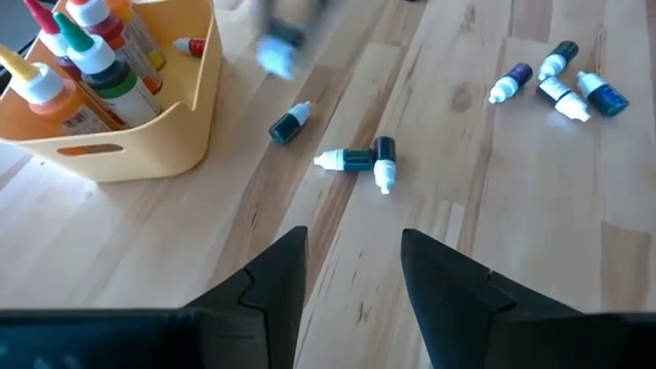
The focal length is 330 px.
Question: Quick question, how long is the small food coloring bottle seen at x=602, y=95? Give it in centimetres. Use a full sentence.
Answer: The actual length of the small food coloring bottle seen at x=602, y=95 is close to 5.1 cm.

